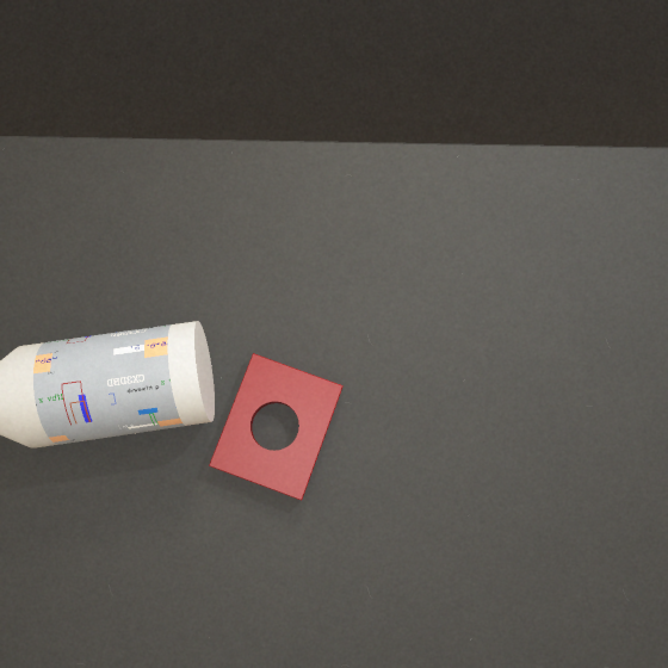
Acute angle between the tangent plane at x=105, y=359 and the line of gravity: 71 degrees
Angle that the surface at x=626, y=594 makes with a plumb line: 90 degrees
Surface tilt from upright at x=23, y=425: 50 degrees
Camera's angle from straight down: 12 degrees
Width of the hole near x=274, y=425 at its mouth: 3.0 cm
